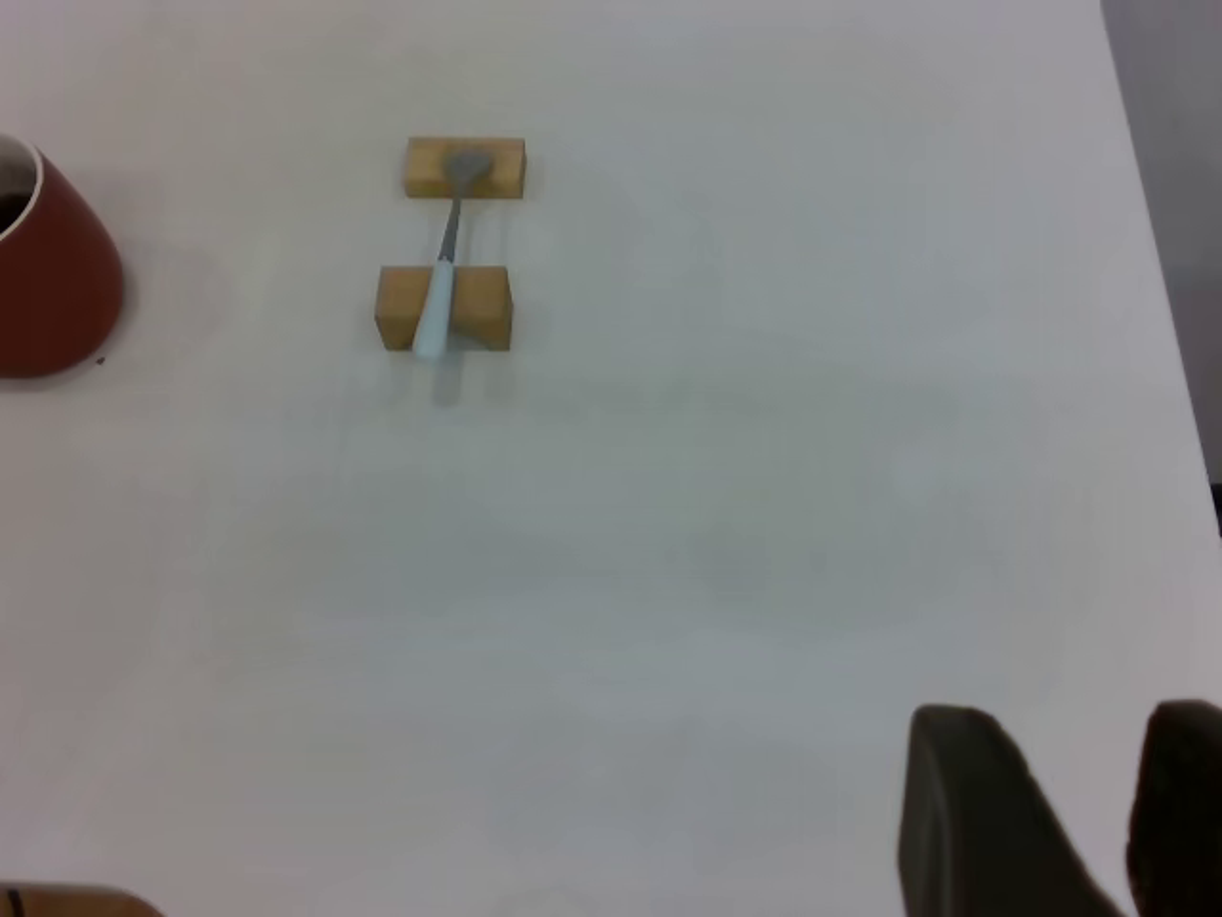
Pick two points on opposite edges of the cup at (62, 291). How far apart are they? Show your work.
Physical size ≈ 9.1 cm
Edges: (62, 174), (62, 369)
Size in the image = 369 - 174 = 195 px
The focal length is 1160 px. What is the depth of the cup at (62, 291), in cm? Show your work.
Distance from the camera = focal length · physical size / size in the image = 1160 · 9.1 / 195 = 54.1 cm
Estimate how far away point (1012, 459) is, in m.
0.534
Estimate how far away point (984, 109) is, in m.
0.641
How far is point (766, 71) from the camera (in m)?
0.658
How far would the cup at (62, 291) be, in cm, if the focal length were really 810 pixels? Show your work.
Distance from the camera = focal length · physical size / size in the image = 810 · 9.1 / 195 = 37.8 cm
